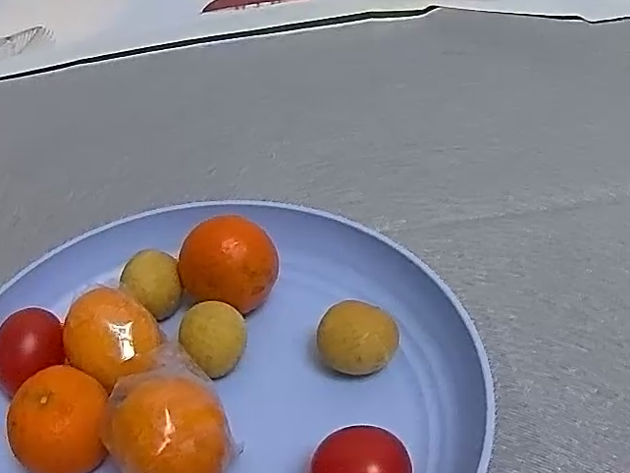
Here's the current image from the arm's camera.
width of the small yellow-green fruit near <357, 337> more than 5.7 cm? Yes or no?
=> No
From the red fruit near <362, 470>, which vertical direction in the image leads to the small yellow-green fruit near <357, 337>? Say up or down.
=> up
